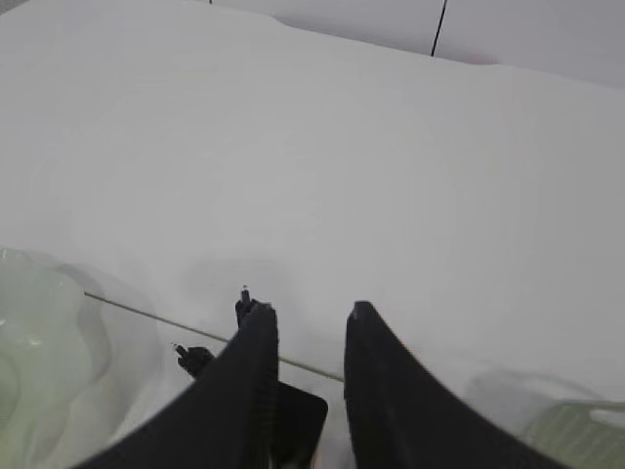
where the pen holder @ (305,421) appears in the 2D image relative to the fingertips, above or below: below
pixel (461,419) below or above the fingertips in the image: below
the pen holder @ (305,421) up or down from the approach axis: down
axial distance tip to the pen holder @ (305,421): 9.9 centimeters
